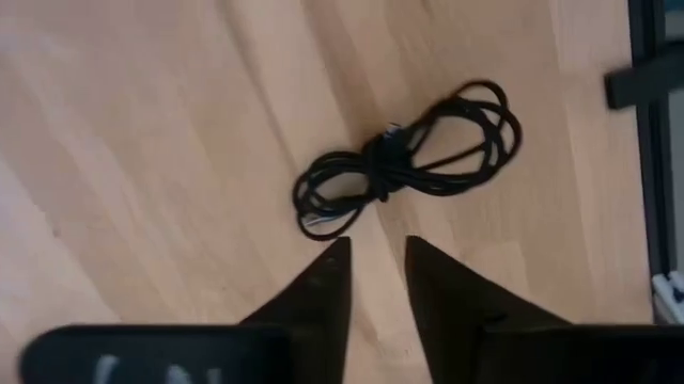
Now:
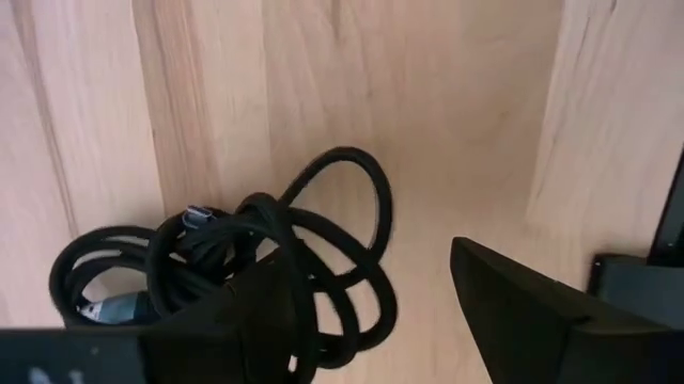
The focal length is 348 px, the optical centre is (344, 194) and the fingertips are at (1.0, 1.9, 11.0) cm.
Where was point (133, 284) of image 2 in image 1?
[353, 185]
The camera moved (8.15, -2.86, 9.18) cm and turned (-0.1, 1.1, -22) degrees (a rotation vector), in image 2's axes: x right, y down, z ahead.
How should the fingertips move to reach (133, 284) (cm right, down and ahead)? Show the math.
Same point in image 1: (353, 185)
Lens distortion: small
Without the rotation = (353, 185) rotated by (0.1, -1.1, 22) degrees = (349, 187)
Disparity in x = 349 - 133 = 216 px
Pixels from centre = 349 - 344 = 5 px
Depth = (focal length * move right - pixels from centre * move ahead) / disparity = (348 * 8.15 - 5 * 9.18) / 216 = (2836.2 - 45.9) / 216 = 2790.3 / 216 = 12.9 cm
Right of the camera ~ -8.0 cm
Down from the camera ~ 3.4 cm
From the fingertips = (right, down, depth) - fingertips = (-8.0, 3.4, 12.9) - (1.0, 1.9, 11.0) = (-9.0, 1.5, 1.9) cm
Between the fingers? no
